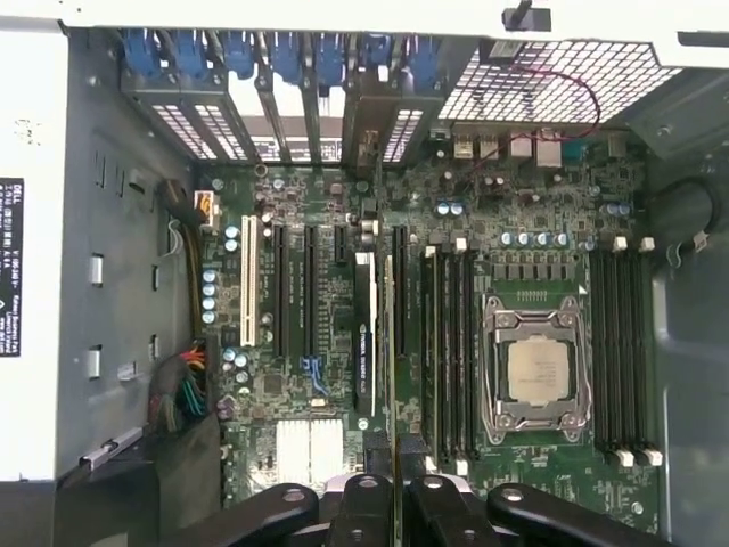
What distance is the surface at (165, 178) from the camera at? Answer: Close to 10.3in.
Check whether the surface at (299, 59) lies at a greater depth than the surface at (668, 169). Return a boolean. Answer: False
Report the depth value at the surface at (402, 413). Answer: Roughly 12.3in.
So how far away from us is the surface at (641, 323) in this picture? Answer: It's about 12.7in away.
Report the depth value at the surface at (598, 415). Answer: 12.5in from the camera.
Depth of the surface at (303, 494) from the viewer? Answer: That's 4.2in.
